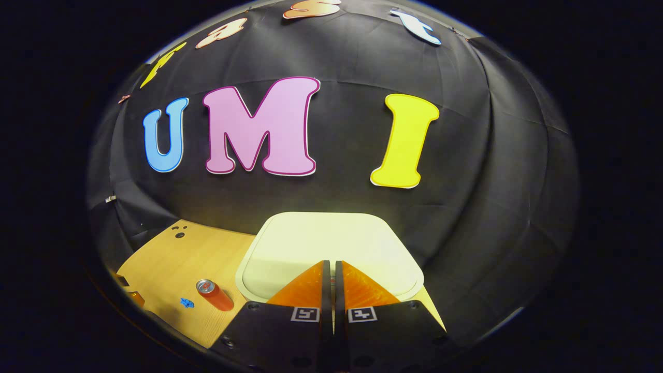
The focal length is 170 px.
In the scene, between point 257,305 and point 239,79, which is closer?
point 257,305

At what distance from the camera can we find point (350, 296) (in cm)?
8.8

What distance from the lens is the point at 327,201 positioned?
1.606ft

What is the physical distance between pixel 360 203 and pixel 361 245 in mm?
289

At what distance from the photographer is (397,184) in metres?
0.456

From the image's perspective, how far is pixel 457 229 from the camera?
0.501 m

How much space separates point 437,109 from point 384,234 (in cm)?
40.8

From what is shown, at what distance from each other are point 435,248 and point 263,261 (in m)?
0.707

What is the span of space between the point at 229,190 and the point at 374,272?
50.7cm

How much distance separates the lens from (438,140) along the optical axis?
0.384 metres

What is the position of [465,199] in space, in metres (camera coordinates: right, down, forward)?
(0.504, 0.031, 0.472)

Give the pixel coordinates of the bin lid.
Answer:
(331, 243)

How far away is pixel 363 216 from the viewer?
30.2 centimetres

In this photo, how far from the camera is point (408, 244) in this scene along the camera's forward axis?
58.5 cm

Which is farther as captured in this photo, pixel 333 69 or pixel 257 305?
pixel 333 69

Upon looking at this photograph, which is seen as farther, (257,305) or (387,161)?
(387,161)

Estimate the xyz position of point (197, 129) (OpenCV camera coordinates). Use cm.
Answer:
(-41.3, -21.8, 35.0)

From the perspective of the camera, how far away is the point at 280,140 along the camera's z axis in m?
0.393
